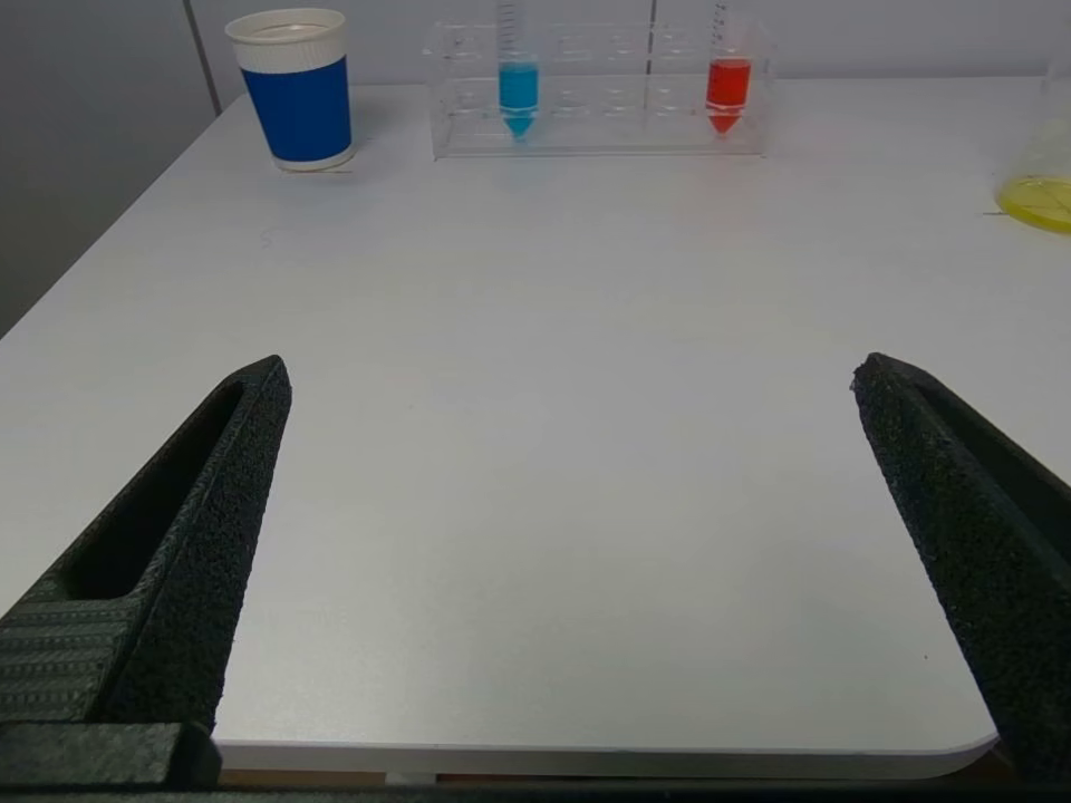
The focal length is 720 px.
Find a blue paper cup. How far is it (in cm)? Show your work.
Pixel: (287, 40)
Edges: (250, 92), (347, 86)
Span in the image = √((347 − 250)² + (92 − 86)²) = 97 px
True span ≈ 6.4 cm
Depth = focal length × true span ÷ span in the image = 720 × 6.4 ÷ 97 = 47.5 cm
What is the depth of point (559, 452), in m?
0.296
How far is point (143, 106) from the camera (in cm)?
72.7
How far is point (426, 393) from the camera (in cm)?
32.8
